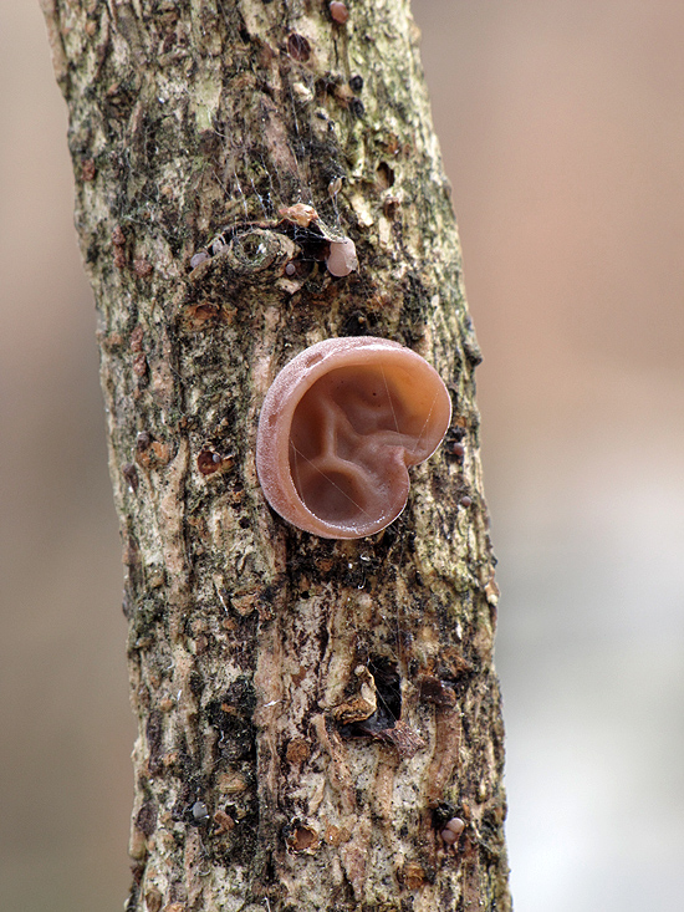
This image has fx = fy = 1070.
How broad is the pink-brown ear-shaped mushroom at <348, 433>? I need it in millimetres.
24
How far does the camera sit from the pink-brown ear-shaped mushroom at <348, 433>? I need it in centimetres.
12.7
